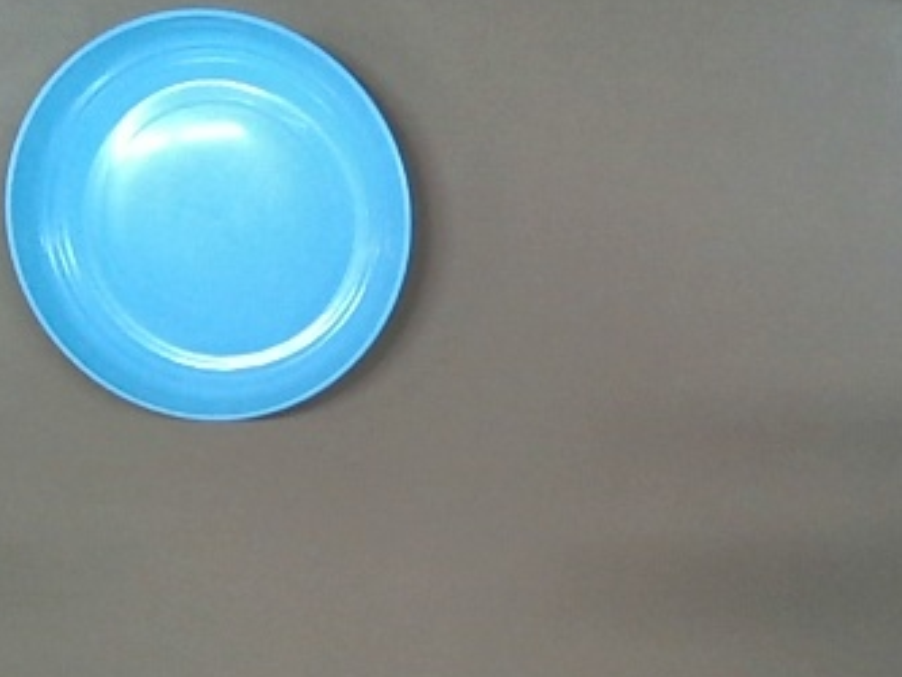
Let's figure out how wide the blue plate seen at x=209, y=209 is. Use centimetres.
approx. 20cm
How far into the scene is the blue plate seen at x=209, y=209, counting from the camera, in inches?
approx. 21in
